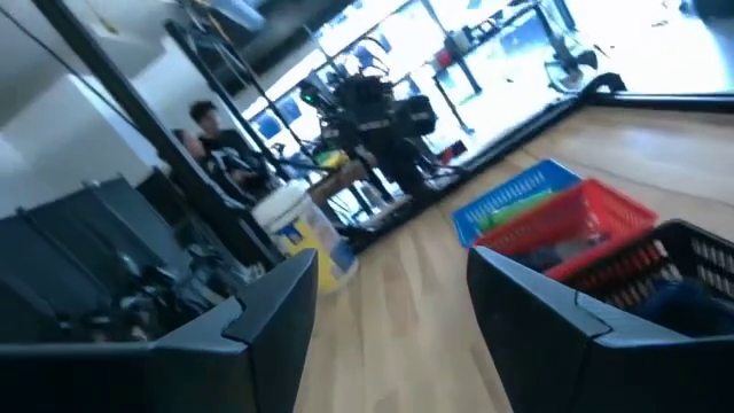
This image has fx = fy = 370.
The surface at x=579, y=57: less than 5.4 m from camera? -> yes
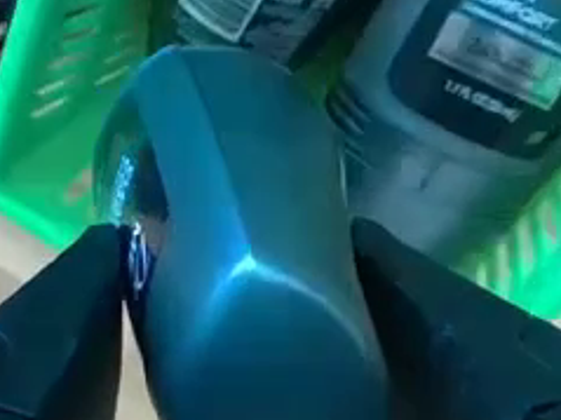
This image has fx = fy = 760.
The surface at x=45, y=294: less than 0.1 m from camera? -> yes
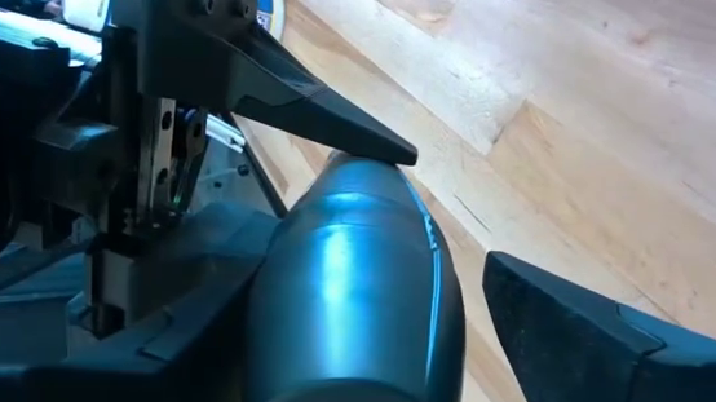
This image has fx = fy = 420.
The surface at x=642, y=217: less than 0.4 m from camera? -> yes
